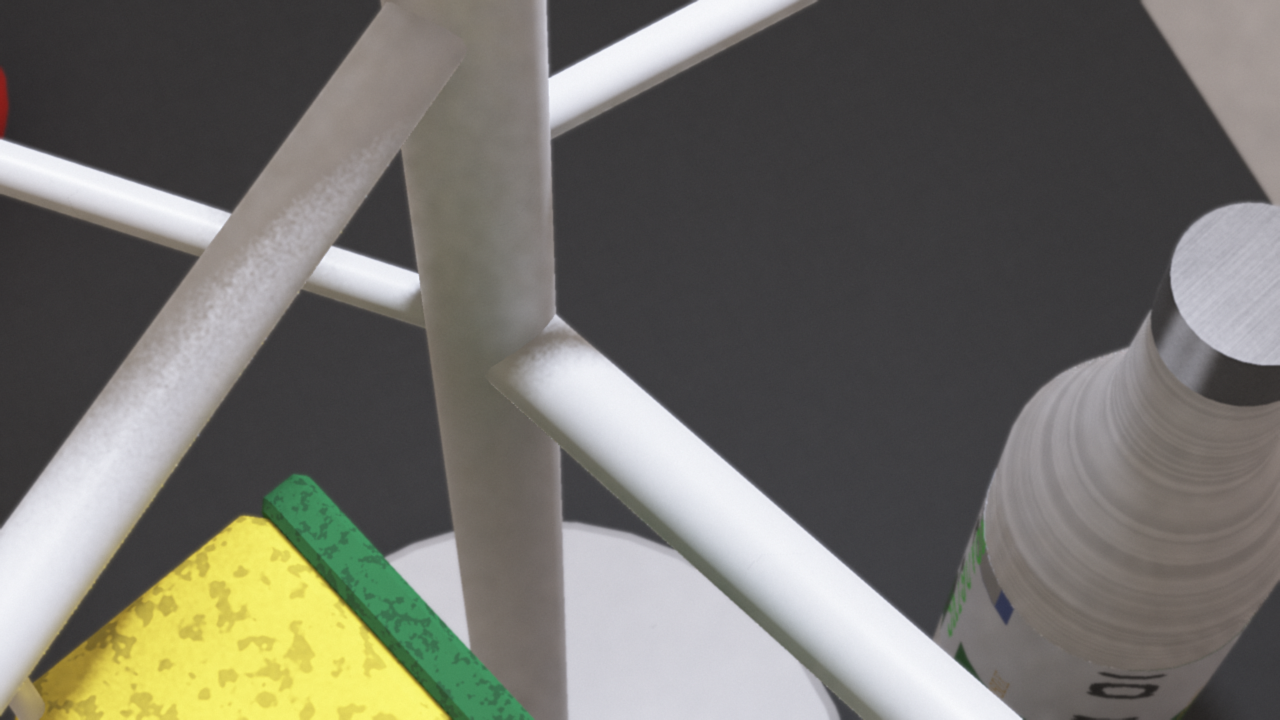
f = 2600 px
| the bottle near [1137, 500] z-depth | 48 centimetres. |
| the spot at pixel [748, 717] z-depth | 62 centimetres. |
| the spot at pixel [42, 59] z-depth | 71 centimetres. |
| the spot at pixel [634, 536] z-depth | 64 centimetres. |
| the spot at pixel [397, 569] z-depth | 64 centimetres. |
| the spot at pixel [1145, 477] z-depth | 47 centimetres. |
